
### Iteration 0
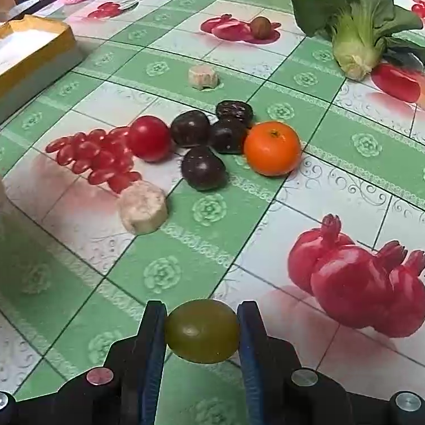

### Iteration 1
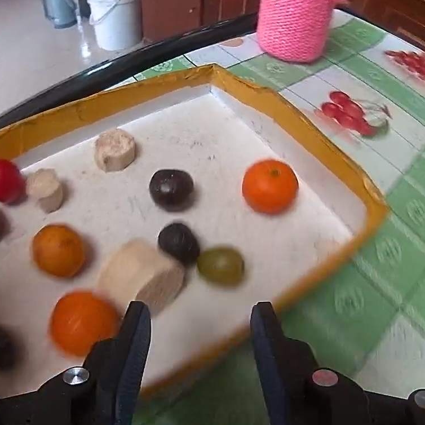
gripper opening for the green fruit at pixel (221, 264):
2.7 centimetres
